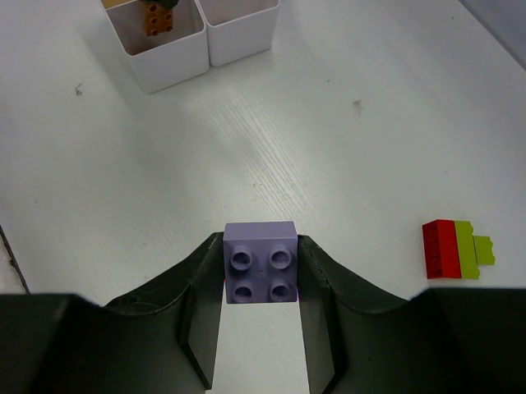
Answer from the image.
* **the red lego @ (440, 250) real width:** 0.034 m
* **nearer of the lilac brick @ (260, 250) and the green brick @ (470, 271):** the lilac brick
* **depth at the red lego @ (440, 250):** 0.343 m
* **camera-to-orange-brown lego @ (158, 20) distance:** 0.329 m
